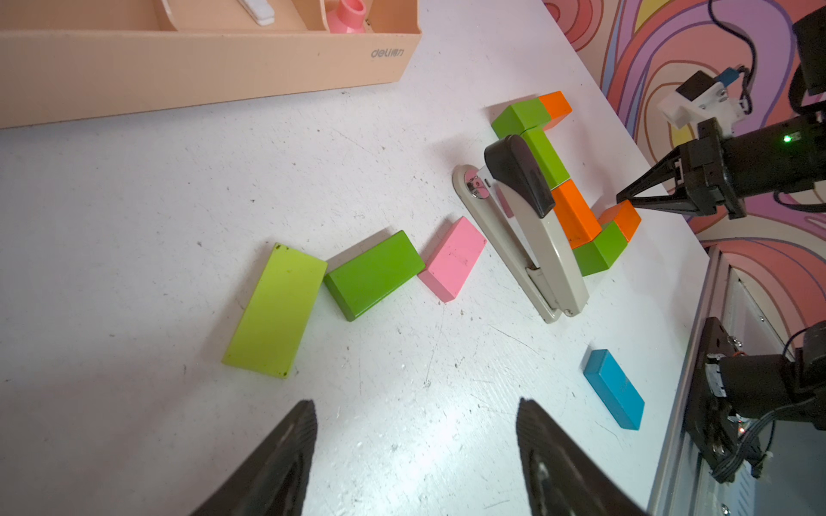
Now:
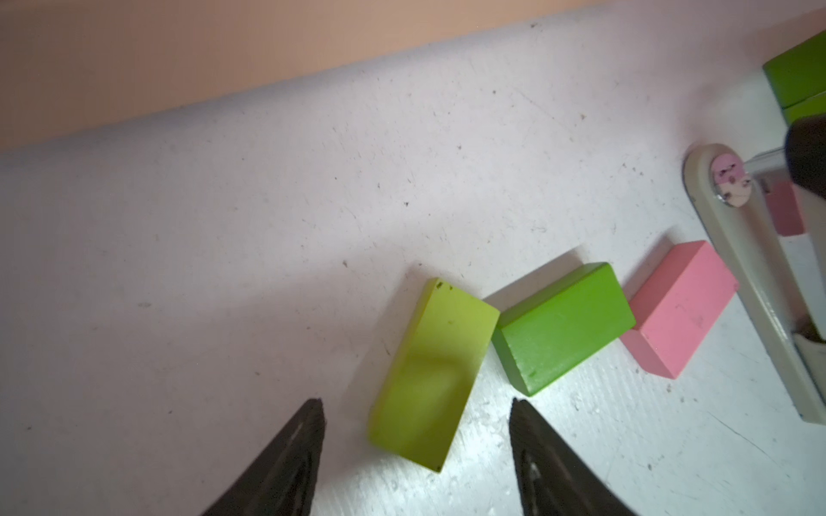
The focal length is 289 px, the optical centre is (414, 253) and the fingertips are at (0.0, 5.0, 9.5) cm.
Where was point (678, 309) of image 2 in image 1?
[451, 256]
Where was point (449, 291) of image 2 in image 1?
[286, 250]
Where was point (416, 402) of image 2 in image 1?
[262, 329]
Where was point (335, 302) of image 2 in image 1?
[191, 273]
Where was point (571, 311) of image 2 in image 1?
[379, 260]
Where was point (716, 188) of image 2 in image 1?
[469, 188]
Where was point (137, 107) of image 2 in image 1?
out of view
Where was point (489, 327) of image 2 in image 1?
[320, 273]
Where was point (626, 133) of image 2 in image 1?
[413, 158]
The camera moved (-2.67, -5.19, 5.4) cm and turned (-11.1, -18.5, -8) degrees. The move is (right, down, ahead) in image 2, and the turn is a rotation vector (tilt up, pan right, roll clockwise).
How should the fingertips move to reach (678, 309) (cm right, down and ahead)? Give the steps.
Match in image 1: (451, 256)
Lens distortion: small
Corrected for the turn = (451, 256) rotated by (11.1, 18.5, 8) degrees = (558, 209)
Parallax in x = 558 - 678 = -120 px
Pixels from centre = 558 - 414 = 144 px
Depth = (focal length * move right - pixels from centre * move ahead) / parallax = (289 * (-2.67) - 144 * 5.4) / (-120) = (-771.63 - 777.6) / (-120) = -1549.23 / (-120) = 12.9 cm
Right of the camera = (x - centre x) * depth / focal length = (678 - 414) * 12.9 / 289 = 11.8 cm
Down from the camera = (y - centre y) * depth / focal length = (309 - 253) * 12.9 / 289 = 2.5 cm
From the fingertips = (right, down, depth) - fingertips = (11.8, 2.5, 12.9) - (0.0, 5.0, 9.5) = (11.8, -2.5, 3.4) cm
Between the fingers? no
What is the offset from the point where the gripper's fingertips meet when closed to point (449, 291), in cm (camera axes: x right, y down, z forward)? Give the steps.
Match in image 1: (286, 250)
Lens distortion: small
Corrected for the turn = (286, 250) rotated by (11.1, 18.5, 8) degrees = (390, 185)
Parallax in y = 185 - 291 = -106 px
Pixels from centre = 185 - 253 = -68 px
Depth = (focal length * move down - pixels from centre * move ahead) / parallax = (289 * (-5.19) - (-68) * 5.4) / (-106) = (-1499.91 - (-367.2)) / (-106) = -1132.71 / (-106) = 10.7 cm
Right of the camera = (x - centre x) * depth / focal length = (449 - 414) * 10.7 / 289 = 1.3 cm
Down from the camera = (y - centre y) * depth / focal length = (291 - 253) * 10.7 / 289 = 1.4 cm
From the fingertips = (right, down, depth) - fingertips = (1.3, 1.4, 10.7) - (0.0, 5.0, 9.5) = (1.3, -3.6, 1.2) cm
Between the fingers? no
